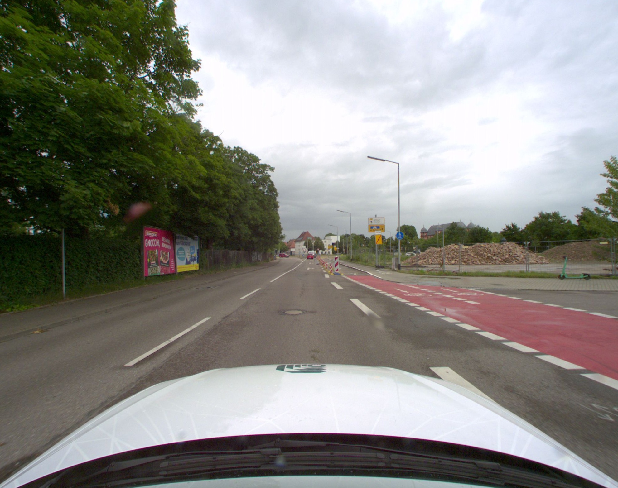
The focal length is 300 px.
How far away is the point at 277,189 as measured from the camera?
40.2 meters

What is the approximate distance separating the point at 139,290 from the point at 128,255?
3.26 m

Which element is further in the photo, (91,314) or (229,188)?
(229,188)

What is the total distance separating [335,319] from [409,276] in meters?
13.3

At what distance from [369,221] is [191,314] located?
24.8 meters

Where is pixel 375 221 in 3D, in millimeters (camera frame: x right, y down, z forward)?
(6473, -2226, 30246)

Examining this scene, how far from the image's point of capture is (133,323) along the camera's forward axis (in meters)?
6.63

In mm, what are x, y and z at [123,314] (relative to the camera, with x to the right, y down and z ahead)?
(-5027, 1860, 7885)

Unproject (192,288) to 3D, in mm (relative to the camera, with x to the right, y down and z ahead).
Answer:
(-5445, 2014, 13711)

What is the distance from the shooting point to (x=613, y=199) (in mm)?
16744

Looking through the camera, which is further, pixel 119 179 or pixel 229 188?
pixel 229 188

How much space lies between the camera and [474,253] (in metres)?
33.5

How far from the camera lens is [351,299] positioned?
954 centimetres

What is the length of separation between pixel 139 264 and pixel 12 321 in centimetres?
842

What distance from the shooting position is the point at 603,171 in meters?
17.4

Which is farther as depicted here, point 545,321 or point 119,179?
point 119,179

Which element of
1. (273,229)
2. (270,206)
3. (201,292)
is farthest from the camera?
(270,206)

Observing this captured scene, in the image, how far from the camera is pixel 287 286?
1337 centimetres

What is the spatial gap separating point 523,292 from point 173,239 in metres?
18.0

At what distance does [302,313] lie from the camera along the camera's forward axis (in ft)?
24.1

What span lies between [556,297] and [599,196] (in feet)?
42.9

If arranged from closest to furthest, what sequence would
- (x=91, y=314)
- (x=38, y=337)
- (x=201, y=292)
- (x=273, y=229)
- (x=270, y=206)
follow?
1. (x=38, y=337)
2. (x=91, y=314)
3. (x=201, y=292)
4. (x=273, y=229)
5. (x=270, y=206)

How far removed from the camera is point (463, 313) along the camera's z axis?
7.27m
